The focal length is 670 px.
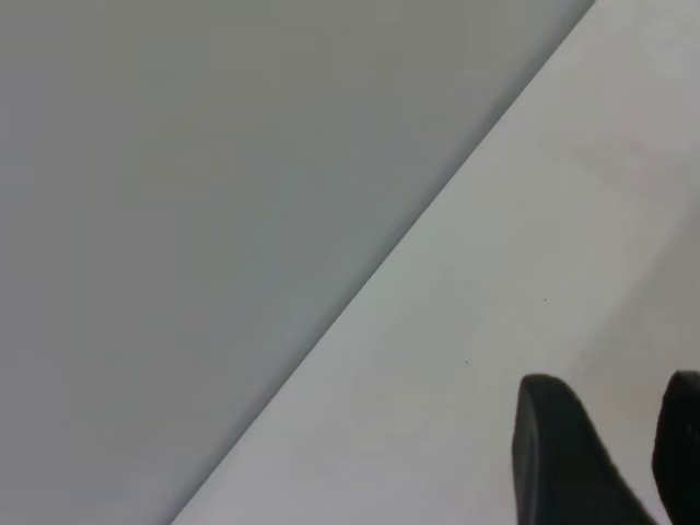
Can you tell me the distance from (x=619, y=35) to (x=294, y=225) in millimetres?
312

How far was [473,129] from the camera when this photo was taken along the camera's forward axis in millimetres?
597

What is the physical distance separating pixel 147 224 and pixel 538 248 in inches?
11.20

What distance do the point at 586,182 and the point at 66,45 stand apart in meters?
0.368

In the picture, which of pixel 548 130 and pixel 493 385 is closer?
pixel 493 385

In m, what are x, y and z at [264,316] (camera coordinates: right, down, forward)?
(-0.077, 0.038, 0.550)

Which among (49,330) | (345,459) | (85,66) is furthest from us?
(345,459)

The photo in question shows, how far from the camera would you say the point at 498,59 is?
577 mm

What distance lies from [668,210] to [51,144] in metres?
0.404

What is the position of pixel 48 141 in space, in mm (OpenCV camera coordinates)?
(-177, -74, 387)

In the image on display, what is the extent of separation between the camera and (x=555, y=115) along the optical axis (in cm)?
55.7

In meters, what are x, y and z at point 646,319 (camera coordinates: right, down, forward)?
(0.192, 0.033, 0.448)

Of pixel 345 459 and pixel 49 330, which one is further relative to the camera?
pixel 345 459

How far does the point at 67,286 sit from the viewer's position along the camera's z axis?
43.5 cm

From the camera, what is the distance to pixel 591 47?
569 millimetres

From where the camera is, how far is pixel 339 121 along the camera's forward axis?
0.506 metres

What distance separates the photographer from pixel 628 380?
43.7 cm

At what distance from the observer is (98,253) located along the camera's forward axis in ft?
1.434

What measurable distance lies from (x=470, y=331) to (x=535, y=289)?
0.057 m

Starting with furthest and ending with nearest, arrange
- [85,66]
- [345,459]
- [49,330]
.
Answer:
[345,459]
[49,330]
[85,66]

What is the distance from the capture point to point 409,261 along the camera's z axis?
56.5cm

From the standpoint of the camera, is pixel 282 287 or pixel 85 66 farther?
pixel 282 287

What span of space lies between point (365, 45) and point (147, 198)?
192 mm
